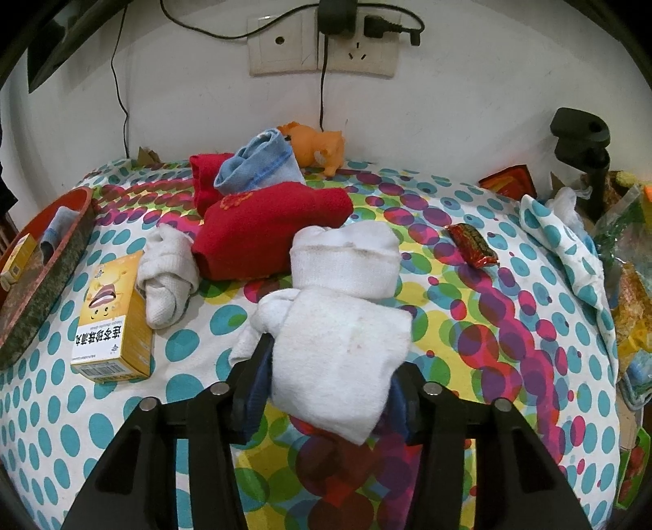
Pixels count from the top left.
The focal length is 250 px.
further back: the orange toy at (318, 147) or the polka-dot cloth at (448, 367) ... the orange toy
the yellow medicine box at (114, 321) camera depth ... 10.6 cm
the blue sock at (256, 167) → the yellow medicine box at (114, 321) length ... 14.0 cm
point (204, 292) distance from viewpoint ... 15.8 cm
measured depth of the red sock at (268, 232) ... 13.8 cm
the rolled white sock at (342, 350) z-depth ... 9.3 cm
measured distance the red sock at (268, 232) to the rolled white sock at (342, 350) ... 8.0 cm
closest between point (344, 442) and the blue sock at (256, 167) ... point (344, 442)
